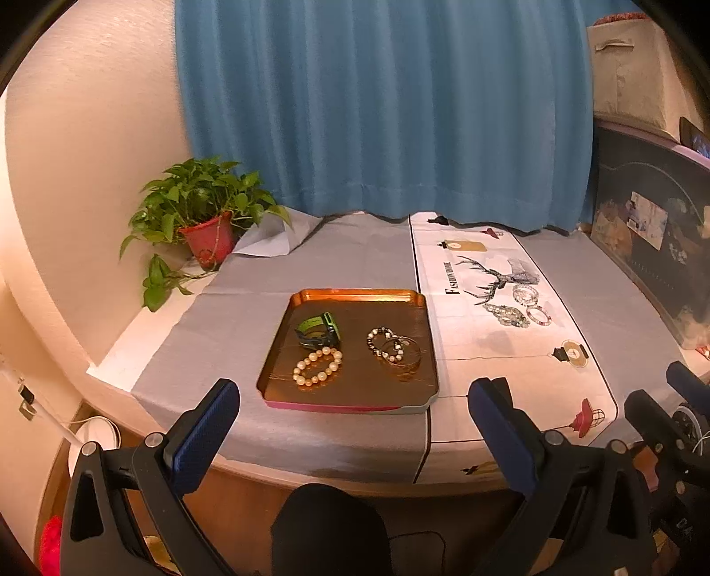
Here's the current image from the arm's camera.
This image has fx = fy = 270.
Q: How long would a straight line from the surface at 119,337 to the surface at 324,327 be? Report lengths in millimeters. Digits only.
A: 538
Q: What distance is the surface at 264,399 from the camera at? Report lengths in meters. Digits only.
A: 0.344
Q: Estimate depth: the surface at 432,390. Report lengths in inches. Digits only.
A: 13.7
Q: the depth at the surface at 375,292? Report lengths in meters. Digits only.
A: 0.522
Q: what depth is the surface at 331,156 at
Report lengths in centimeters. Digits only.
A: 70.2
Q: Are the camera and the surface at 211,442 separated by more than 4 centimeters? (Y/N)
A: Y
